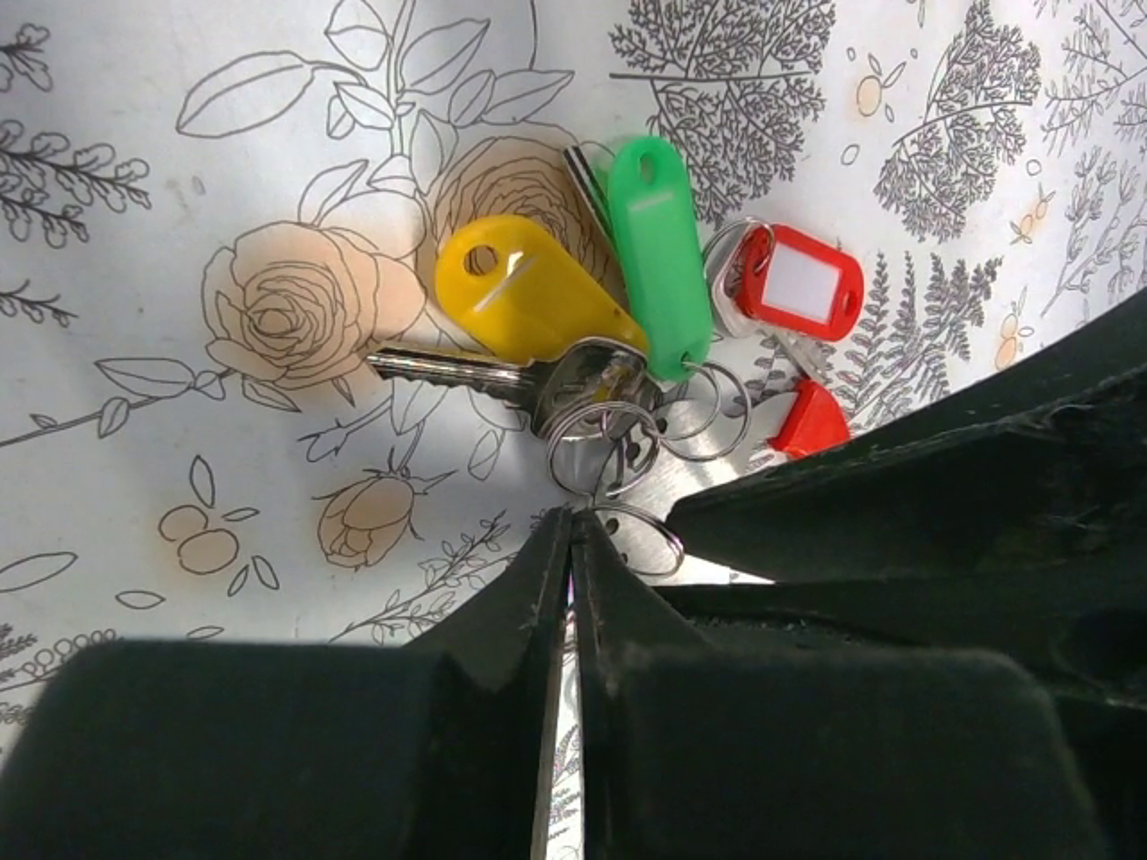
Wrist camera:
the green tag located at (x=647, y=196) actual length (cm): 4.8
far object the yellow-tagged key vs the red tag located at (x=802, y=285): red tag
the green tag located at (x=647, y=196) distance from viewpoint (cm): 13.1
